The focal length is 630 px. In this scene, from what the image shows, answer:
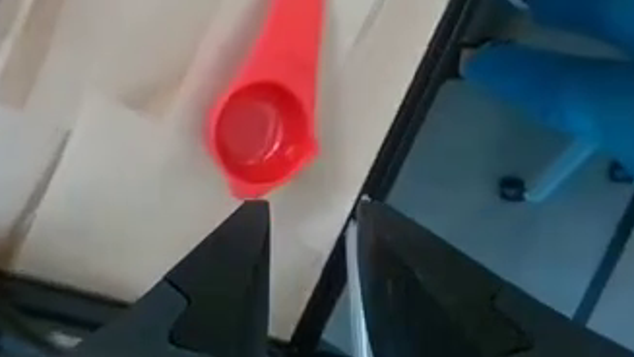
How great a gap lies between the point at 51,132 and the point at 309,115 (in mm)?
141

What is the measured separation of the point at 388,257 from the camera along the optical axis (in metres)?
0.088

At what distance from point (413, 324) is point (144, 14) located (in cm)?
28.3

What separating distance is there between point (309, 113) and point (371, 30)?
0.074 metres

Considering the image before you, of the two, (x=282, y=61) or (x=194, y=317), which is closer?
(x=194, y=317)

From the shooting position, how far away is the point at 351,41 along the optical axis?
0.386 metres

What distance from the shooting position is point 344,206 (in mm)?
421

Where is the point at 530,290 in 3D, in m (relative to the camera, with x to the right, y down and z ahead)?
(0.514, 0.267, 1.605)

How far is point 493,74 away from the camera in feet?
4.008

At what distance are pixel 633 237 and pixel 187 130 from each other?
5.444 ft

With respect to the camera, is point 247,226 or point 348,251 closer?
point 247,226

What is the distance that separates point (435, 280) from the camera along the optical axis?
7.8 cm

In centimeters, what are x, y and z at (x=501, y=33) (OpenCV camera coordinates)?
(40.1, -31.8, 139.1)

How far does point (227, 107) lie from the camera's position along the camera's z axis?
0.351m

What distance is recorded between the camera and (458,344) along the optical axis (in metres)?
0.068

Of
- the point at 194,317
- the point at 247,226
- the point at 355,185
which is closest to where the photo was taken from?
the point at 194,317

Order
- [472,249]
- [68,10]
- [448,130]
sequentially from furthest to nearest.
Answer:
[472,249], [448,130], [68,10]

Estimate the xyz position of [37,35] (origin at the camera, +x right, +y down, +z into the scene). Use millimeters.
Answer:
(-141, -71, 300)

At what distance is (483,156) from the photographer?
140.5 centimetres

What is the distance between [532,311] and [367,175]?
0.351 m

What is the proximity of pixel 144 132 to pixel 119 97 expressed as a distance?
24mm

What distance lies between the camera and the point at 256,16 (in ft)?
1.155

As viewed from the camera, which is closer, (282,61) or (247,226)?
(247,226)
